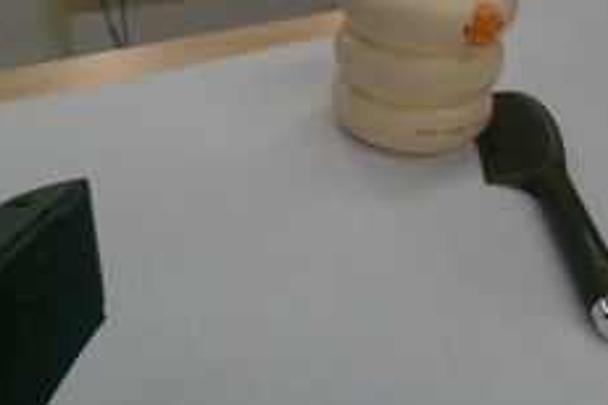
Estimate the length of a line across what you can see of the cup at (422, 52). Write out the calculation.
Actual span ~ 9.6 cm
Edges: (334, 47), (502, 57)
Span in pixels = sqrt((502 - 334)**2 + (57 - 47)**2) = 168 px
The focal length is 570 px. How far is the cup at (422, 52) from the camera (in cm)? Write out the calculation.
Distance = focal length * actual span / span in pixels = 570 * 9.6 / 168 = 32.6 cm
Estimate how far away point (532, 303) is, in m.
0.251
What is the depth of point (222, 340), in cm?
22.9
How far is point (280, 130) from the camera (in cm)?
36.1
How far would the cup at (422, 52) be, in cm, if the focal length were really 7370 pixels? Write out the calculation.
Distance = focal length * actual span / span in pixels = 7370 * 9.6 / 168 = 421.1 cm
